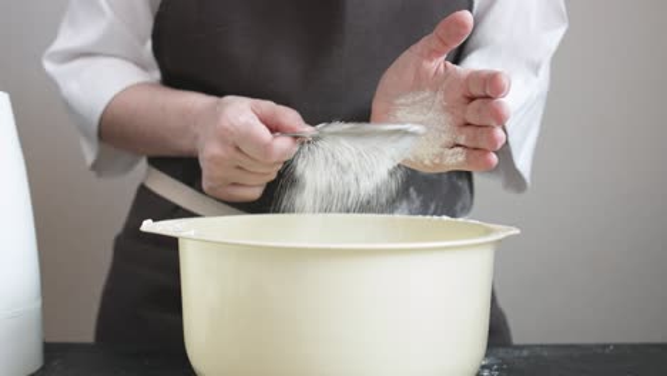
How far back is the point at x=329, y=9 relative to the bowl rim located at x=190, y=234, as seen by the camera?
That's about 1.3 ft.
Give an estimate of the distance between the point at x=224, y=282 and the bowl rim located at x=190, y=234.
Somewhere around 0.2 ft.
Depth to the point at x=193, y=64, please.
Its depth is about 4.7 ft.
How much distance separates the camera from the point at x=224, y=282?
The depth is 3.2 ft.
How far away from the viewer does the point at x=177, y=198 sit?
Depth: 4.7 ft.
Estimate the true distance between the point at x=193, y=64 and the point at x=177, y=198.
Best guess: 0.5 ft.
